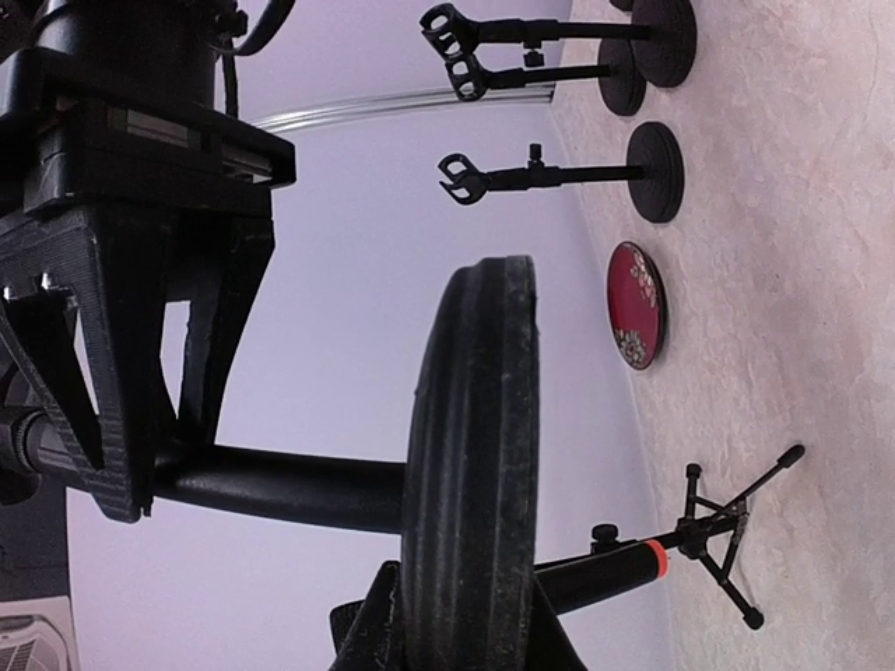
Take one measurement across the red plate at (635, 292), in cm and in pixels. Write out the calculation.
True span ≈ 15.5 cm
Opposite edges: (629, 241), (644, 368)
Span in pixels = √((644 - 629)² + (368 - 241)²) = 128 px
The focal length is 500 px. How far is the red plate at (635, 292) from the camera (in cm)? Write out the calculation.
Depth = focal length × true span / span in pixels = 500 × 15.5 / 128 = 60.5 cm
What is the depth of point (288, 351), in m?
0.721
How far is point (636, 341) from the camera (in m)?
0.604
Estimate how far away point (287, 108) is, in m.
0.847
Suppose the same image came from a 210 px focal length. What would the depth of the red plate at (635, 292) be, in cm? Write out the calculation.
Depth = focal length × true span / span in pixels = 210 × 15.5 / 128 = 25.4 cm
